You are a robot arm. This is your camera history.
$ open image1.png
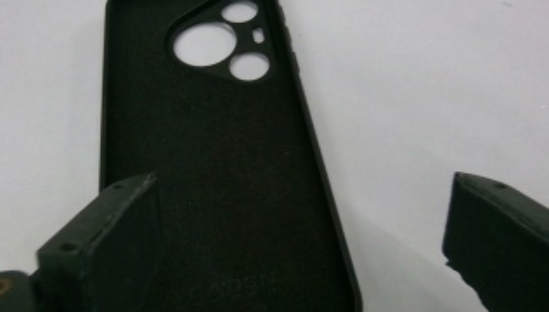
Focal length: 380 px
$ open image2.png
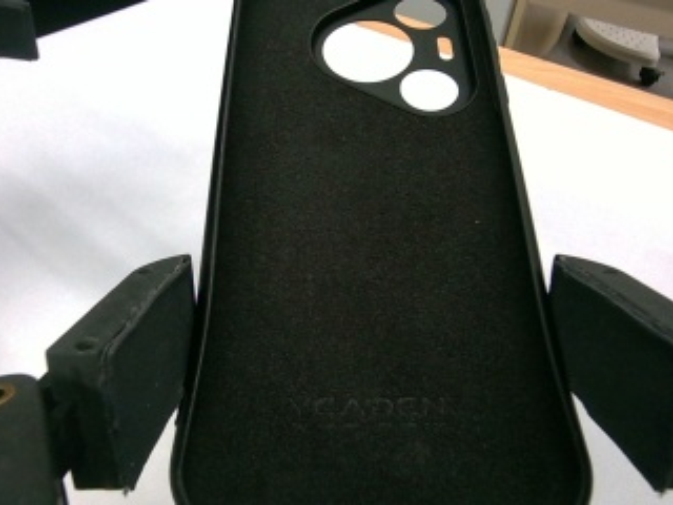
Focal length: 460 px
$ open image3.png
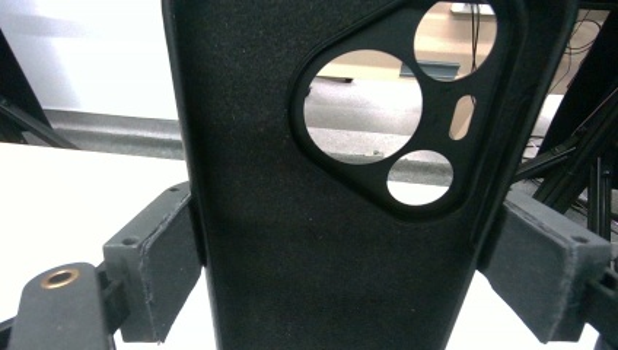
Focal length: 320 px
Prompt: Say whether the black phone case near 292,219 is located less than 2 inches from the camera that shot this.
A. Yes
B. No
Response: B.

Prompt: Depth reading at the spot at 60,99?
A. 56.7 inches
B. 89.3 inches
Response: A.

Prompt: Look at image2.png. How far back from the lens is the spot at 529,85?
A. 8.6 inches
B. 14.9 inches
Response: B.

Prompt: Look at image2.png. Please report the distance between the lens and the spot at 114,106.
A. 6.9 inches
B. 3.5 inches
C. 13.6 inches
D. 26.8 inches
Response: C.

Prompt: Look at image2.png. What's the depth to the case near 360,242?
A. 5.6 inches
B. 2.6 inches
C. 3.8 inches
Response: C.

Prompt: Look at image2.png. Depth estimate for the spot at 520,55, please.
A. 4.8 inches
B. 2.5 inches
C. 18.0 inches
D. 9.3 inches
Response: C.

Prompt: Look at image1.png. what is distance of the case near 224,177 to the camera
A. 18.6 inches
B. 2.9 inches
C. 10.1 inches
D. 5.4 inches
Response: D.

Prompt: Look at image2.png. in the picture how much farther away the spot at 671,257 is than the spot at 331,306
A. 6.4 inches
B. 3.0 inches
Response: A.

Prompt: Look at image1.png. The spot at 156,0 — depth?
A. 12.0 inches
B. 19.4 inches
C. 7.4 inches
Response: C.

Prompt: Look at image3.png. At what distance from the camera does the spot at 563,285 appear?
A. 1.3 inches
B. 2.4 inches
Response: B.

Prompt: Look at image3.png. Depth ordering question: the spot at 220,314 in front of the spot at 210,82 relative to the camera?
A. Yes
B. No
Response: B.

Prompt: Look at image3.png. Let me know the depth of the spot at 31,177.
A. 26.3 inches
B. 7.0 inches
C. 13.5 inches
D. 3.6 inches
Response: C.

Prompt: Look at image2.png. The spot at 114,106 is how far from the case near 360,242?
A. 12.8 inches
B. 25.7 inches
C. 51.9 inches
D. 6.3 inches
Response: A.

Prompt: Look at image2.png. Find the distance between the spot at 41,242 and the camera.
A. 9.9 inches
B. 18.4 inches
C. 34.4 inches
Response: A.

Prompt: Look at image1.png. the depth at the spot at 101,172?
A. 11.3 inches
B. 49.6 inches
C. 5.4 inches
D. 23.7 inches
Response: C.

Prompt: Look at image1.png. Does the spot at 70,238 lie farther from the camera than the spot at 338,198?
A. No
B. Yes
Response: A.

